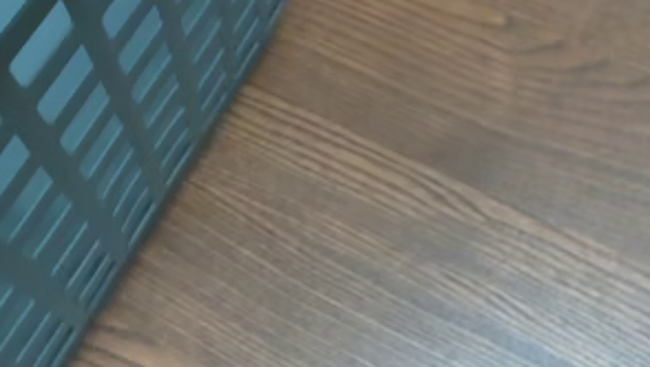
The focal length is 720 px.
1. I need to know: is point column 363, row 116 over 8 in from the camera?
Yes.
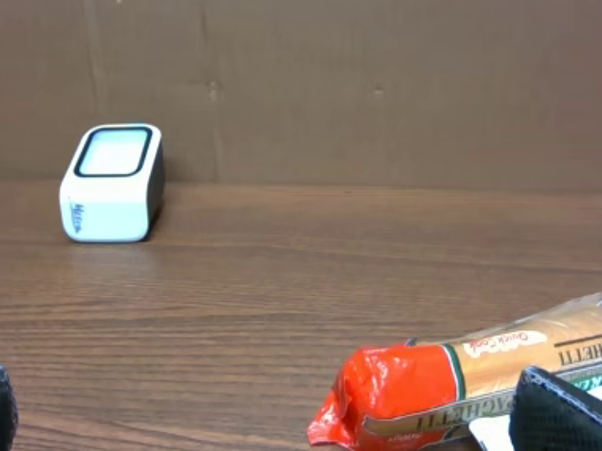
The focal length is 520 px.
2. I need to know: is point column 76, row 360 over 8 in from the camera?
Yes.
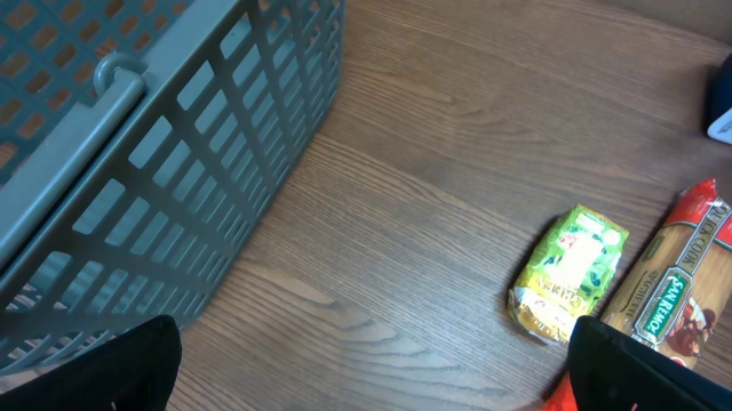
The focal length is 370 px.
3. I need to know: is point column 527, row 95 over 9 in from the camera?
Yes.
